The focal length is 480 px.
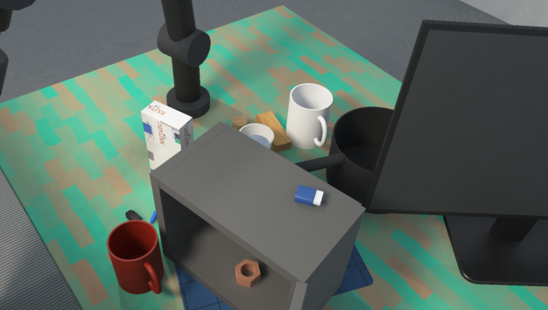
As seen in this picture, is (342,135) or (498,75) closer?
(498,75)

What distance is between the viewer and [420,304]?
2.700ft

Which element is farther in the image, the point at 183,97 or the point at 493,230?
the point at 183,97

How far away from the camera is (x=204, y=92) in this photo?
113.5cm

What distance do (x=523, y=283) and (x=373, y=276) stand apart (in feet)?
0.886

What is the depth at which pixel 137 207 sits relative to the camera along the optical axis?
3.040 feet

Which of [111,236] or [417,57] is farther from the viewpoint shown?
[111,236]

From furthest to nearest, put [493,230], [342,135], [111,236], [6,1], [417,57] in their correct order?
[342,135]
[493,230]
[111,236]
[417,57]
[6,1]

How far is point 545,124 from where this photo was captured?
0.691 m

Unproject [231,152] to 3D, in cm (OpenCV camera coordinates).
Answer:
(-6.6, -0.5, 74.6)

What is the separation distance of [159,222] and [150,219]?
0.408 feet

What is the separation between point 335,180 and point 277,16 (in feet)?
2.327

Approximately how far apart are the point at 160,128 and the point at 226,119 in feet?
0.967

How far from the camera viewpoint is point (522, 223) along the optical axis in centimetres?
87.8

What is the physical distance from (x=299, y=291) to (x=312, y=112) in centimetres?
48.6

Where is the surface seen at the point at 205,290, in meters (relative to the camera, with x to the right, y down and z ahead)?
(-0.116, 0.230, 0.813)

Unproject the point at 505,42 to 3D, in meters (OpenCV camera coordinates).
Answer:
(0.288, -0.140, 0.594)

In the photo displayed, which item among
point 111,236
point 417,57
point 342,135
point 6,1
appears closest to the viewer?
point 6,1

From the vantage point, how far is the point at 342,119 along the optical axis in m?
0.989

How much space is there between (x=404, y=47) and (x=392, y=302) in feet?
7.284

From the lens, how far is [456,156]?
0.738 meters

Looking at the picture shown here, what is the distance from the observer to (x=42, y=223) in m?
0.886

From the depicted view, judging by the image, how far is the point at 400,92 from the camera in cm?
65.2
